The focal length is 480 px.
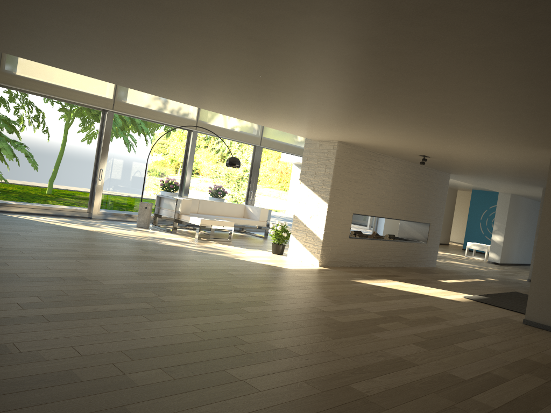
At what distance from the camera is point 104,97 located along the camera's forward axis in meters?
8.80

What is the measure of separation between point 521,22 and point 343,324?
107 inches

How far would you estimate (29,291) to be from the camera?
362cm

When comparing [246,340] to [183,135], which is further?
[183,135]

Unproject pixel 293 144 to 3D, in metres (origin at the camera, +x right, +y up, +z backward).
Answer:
(0.47, 1.45, -12.31)

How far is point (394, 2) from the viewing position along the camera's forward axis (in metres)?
2.15

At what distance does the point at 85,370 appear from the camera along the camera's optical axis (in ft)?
7.83

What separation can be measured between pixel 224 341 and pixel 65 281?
1751 mm

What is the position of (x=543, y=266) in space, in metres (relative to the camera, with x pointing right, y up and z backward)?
(2.92, -0.73, -5.20)

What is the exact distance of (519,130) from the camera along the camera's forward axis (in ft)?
14.8

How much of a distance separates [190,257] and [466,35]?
472 centimetres

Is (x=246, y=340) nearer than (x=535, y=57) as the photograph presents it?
No

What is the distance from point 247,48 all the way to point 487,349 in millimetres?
3084

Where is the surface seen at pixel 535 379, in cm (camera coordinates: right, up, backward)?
(182, -126, -335)

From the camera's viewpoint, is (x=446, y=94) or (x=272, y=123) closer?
(x=446, y=94)

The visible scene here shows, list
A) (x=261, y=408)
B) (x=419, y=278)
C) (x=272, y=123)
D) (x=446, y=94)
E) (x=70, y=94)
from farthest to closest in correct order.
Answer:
(x=70, y=94) > (x=419, y=278) > (x=272, y=123) > (x=446, y=94) > (x=261, y=408)

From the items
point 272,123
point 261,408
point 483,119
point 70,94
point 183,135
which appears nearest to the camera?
point 261,408

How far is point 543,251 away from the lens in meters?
5.22

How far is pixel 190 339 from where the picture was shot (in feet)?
10.2

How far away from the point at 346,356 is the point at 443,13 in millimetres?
2204

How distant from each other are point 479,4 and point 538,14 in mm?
261

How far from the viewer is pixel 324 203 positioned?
7.35 m

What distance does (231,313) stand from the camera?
3.87 metres
